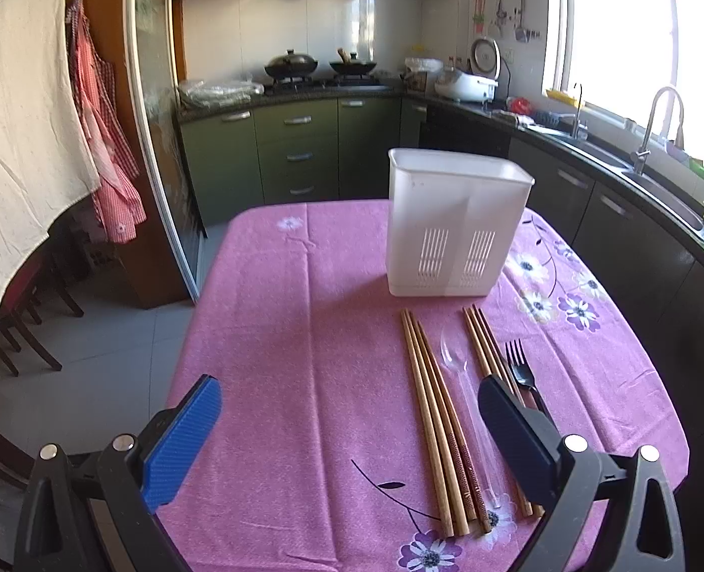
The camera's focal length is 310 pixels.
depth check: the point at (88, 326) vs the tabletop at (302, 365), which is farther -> The point at (88, 326) is further away.
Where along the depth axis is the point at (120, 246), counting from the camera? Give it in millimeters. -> 1047 mm, roughly.
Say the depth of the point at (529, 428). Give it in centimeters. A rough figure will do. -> Estimated at 7 cm.
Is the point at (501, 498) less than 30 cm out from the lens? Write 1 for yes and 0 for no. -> 1
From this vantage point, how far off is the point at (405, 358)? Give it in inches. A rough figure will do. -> Maybe 12 in.
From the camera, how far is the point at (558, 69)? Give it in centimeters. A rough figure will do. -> Depth: 110 cm.
